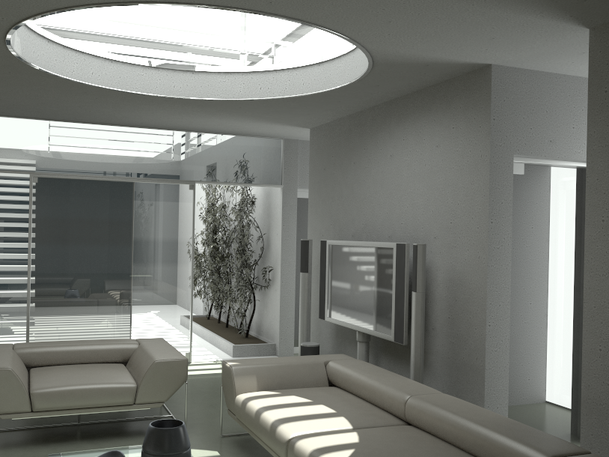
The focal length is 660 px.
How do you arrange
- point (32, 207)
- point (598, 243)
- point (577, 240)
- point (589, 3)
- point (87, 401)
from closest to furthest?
point (589, 3) < point (598, 243) < point (87, 401) < point (577, 240) < point (32, 207)

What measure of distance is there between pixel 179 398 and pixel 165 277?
1901mm

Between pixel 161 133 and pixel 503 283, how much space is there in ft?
14.9

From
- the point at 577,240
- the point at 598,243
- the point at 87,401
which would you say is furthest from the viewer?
the point at 577,240

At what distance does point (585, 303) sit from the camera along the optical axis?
3.72m

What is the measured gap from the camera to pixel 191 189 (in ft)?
25.3

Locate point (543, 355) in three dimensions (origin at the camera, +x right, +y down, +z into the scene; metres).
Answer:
(1.77, 0.94, 4.91)

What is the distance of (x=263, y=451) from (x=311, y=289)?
2831 millimetres

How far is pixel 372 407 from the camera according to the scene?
4.21 m

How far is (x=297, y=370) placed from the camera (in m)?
4.84

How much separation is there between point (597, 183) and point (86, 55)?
3927mm

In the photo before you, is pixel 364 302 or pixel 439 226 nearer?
pixel 439 226

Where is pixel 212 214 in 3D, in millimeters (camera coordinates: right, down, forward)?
(-1416, -213, 10236)

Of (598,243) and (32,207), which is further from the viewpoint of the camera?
(32,207)

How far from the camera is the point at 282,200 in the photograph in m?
8.19

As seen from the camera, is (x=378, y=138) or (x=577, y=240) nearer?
(x=577, y=240)

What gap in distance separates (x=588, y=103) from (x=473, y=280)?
1.46 metres

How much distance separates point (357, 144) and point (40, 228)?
11.5 feet

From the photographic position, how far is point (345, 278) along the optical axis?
601 cm

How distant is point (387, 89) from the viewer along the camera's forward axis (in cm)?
537

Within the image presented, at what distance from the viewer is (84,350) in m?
5.37

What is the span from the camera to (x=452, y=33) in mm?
3869

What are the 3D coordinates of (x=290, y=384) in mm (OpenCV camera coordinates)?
(-100, 1123, 4763)
